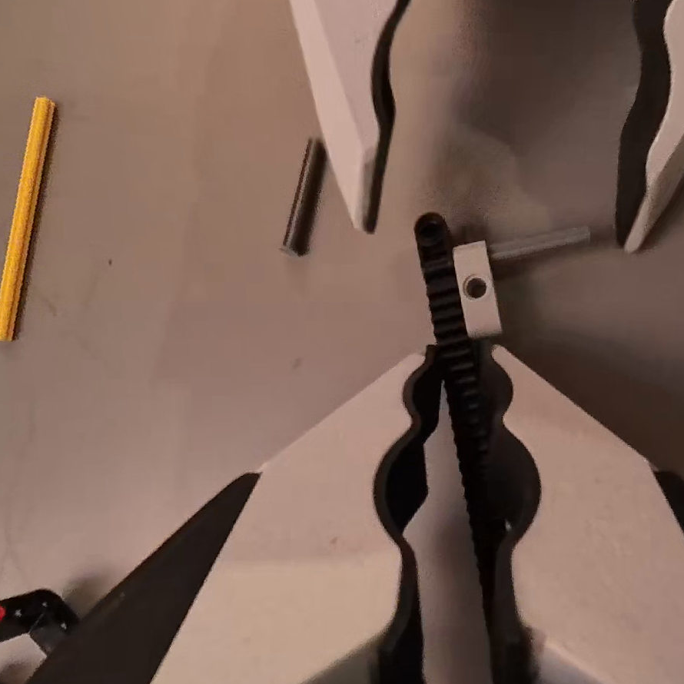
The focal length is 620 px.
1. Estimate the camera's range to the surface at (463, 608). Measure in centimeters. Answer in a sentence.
Seen from the camera, the surface at (463, 608) lies at a depth of 14.5 cm.
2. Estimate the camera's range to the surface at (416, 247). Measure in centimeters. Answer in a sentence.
Seen from the camera, the surface at (416, 247) lies at a depth of 15.2 cm.
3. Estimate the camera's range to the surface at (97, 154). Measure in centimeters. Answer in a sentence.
Seen from the camera, the surface at (97, 154) lies at a depth of 20.5 cm.
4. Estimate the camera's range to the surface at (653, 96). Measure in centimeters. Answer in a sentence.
Seen from the camera, the surface at (653, 96) lies at a depth of 12.0 cm.
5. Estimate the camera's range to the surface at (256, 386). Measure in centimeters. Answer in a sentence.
Seen from the camera, the surface at (256, 386) lies at a depth of 17.5 cm.
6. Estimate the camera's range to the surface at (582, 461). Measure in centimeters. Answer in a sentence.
Seen from the camera, the surface at (582, 461) lies at a depth of 9.0 cm.
